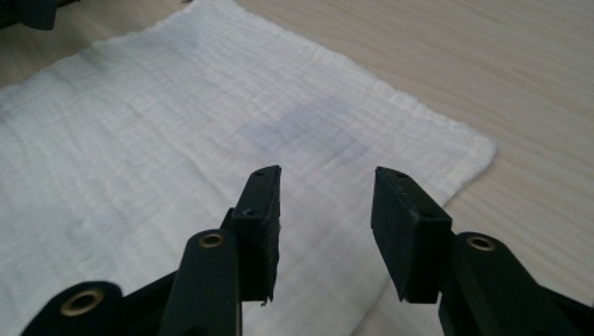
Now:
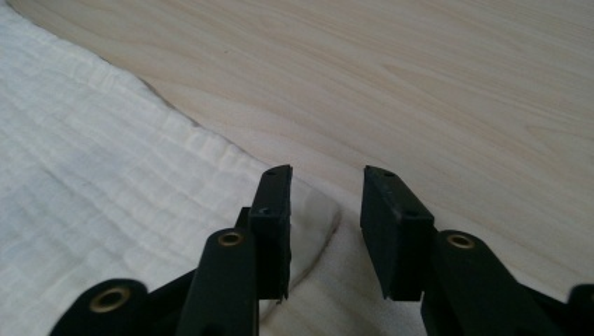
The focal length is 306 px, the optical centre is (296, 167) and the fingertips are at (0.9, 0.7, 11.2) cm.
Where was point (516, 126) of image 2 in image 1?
out of view
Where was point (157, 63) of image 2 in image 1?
[353, 51]
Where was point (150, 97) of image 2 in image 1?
[360, 70]
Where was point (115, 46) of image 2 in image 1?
[322, 38]
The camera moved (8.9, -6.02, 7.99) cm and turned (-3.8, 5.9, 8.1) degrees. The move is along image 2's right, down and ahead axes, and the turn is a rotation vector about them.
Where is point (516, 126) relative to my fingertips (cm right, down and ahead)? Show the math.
Same point in image 1: out of view, so can't triangulate
Depth ≈ 14.1 cm
Right of the camera = (x − centre x) × depth / focal length = (516 − 296) × 14.1 / 306 = 10.1 cm
Down from the camera = (y − centre y) × depth / focal length = (126 − 167) × 14.1 / 306 = -1.9 cm
From the fingertips = (right, down, depth) − fingertips = (10.1, -1.9, 14.1) − (0.9, 0.7, 11.2) = (9.2, -2.6, 2.9) cm
Would the fingertips close on that exact spot? no
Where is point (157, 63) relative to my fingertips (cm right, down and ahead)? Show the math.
Same point in image 1: (353, 51)
Lens distortion: small
With the camera's turn undone = (353, 51) rotated by (3.8, -5.9, -8.1) degrees = (304, 24)
Parallax in x = 304 − 157 = 147 px
Pixels from centre = 304 − 296 = 8 px
Depth = (focal length × move right − pixels from centre × move ahead) / parallax = (306 × 8.9 − 8 × 7.99) / 147 = (2723.4 − 63.92) / 147 = 2659.48 / 147 = 18.1 cm
Right of the camera = (x − centre x) × depth / focal length = (157 − 296) × 18.1 / 306 = -8.2 cm
Down from the camera = (y − centre y) × depth / focal length = (63 − 167) × 18.1 / 306 = -6.2 cm
From the fingertips = (right, down, depth) − fingertips = (-8.2, -6.2, 18.1) − (0.9, 0.7, 11.2) = (-9.1, -6.9, 6.9) cm
Would the fingertips close on that exact spot? no
